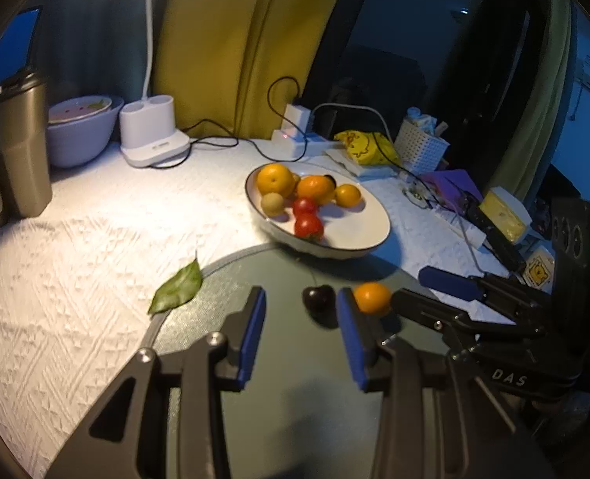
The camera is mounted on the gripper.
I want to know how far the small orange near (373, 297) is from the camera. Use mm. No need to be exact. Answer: approx. 185 millimeters
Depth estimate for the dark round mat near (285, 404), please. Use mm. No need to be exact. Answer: approx. 134 millimeters
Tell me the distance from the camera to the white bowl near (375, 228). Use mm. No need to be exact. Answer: approx. 281 millimeters
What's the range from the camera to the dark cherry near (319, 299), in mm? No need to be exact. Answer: approx. 180 millimeters
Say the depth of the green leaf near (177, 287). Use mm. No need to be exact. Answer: approx. 172 millimeters
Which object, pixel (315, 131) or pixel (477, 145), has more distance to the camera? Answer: pixel (477, 145)
